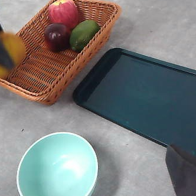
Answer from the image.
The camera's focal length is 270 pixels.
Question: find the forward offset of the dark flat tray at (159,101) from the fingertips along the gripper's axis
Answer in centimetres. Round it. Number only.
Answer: 32

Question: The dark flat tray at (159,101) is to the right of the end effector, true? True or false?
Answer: true

